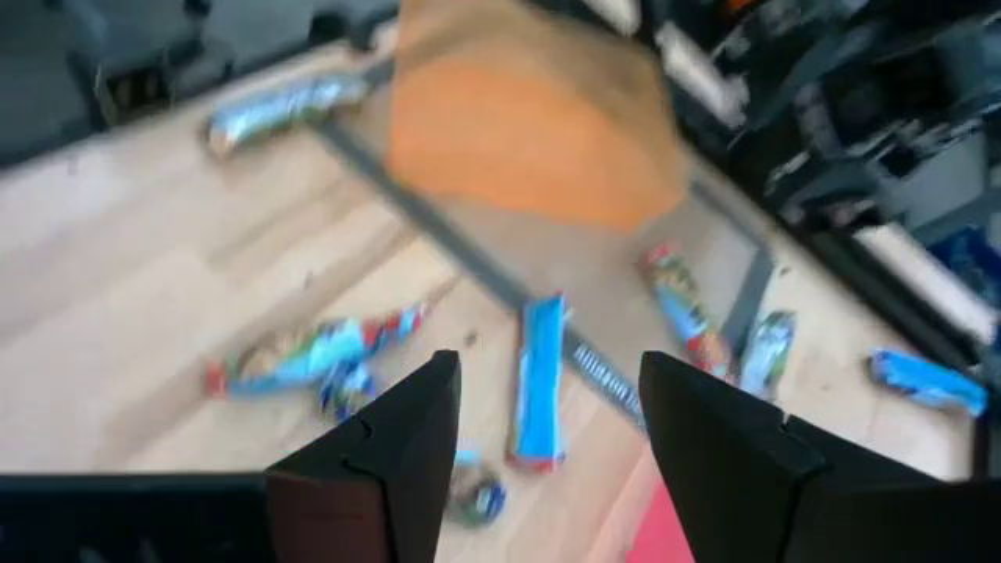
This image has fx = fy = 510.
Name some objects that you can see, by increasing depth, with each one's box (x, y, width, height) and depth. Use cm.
- colorful snack wrapper: [205, 303, 222, 116], 29.6 cm
- colorful snack wrapper: [447, 450, 60, 77], 29.6 cm
- colorful snack wrapper: [508, 294, 58, 178], 32.6 cm
- colorful snack wrapper: [206, 72, 165, 84], 35.6 cm
- colorful snack wrapper: [738, 311, 58, 89], 43.2 cm
- colorful snack wrapper: [644, 244, 93, 141], 43.5 cm
- orange sheet: [388, 0, 299, 230], 49.2 cm
- colorful snack wrapper: [868, 349, 120, 69], 50.4 cm

